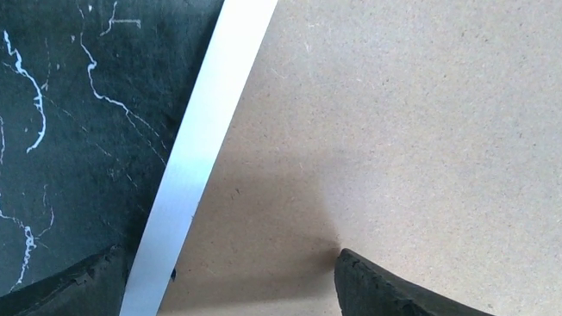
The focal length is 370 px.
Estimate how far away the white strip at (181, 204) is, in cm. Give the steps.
Real size ~ 1.6 cm
Edge pixels: (156, 195), (196, 210)
Size in the image = sqrt((196 - 156)**2 + (210 - 195)**2) = 43 px
Depth = focal length * real size / size in the image = 370 * 1.6 / 43 = 13.8 cm
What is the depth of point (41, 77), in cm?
12.7
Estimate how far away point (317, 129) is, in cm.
14.2
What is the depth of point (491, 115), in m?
0.145
